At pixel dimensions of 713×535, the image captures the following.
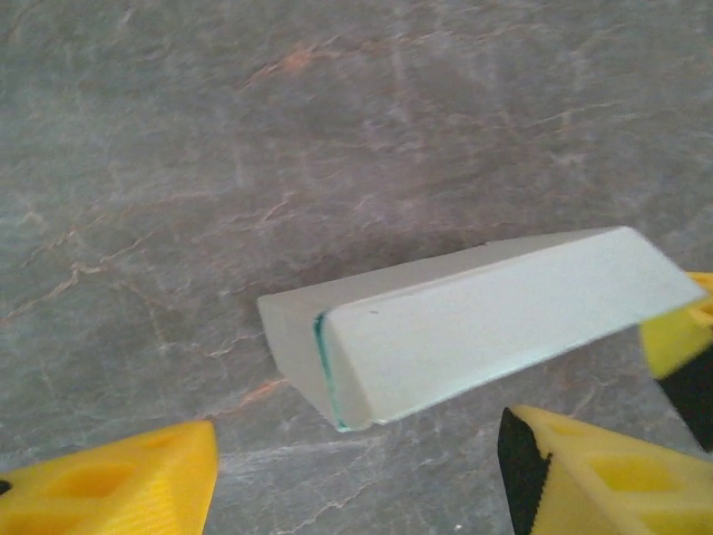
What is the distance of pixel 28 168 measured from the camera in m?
0.192

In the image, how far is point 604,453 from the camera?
70 millimetres

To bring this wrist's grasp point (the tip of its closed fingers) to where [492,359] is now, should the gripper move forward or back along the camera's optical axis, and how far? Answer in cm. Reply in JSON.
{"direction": "forward", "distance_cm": 4.8}

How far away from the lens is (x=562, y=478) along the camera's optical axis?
66mm

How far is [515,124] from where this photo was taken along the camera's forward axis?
292 millimetres

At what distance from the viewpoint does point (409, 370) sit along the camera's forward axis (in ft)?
0.440

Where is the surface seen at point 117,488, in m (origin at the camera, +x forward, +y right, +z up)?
(0.064, -0.034, -0.033)

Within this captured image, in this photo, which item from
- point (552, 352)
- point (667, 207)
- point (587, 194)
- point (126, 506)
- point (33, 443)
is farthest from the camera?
point (667, 207)

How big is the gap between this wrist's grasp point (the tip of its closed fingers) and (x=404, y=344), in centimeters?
4.9

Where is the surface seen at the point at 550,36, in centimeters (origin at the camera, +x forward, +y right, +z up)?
(30.0, 13.8, 16.0)

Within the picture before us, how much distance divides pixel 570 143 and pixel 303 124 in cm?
19.8

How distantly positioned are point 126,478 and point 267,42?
0.221 metres

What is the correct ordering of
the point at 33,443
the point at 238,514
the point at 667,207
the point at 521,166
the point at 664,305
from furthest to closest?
the point at 667,207 → the point at 521,166 → the point at 238,514 → the point at 33,443 → the point at 664,305

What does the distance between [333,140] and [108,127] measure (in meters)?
0.112

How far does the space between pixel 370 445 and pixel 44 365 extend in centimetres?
17.7

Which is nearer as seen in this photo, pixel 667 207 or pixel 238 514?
pixel 238 514

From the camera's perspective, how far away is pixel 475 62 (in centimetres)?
27.7

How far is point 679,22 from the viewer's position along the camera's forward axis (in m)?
0.349

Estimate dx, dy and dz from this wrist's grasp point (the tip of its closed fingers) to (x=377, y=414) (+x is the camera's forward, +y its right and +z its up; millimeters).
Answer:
(32, 6, -7)

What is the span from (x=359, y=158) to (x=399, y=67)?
0.201 ft

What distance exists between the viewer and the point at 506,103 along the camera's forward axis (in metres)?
0.288

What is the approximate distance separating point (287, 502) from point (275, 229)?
153mm

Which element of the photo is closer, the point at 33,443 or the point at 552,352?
the point at 552,352

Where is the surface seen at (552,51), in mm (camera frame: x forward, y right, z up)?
(301, 139, 150)

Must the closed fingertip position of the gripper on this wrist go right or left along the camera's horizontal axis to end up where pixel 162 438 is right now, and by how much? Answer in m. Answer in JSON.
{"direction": "left", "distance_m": 0.036}

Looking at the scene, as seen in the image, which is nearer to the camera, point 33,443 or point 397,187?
point 33,443

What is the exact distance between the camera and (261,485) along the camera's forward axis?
9.43 inches
